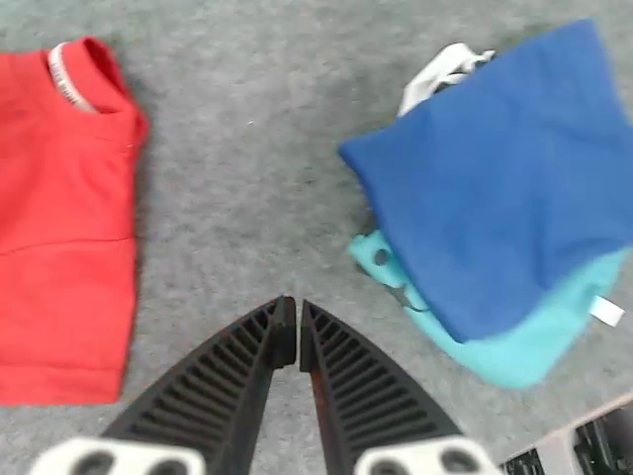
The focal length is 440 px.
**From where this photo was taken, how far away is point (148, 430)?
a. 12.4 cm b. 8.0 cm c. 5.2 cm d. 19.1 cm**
b. 8.0 cm

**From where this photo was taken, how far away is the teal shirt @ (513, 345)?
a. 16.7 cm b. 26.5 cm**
b. 26.5 cm

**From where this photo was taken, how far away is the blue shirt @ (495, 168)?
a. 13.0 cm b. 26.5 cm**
b. 26.5 cm

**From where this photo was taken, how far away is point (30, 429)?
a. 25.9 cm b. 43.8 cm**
a. 25.9 cm

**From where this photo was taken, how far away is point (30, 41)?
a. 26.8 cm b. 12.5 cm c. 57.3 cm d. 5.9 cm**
a. 26.8 cm

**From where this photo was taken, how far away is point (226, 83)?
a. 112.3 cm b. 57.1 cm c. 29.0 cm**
c. 29.0 cm

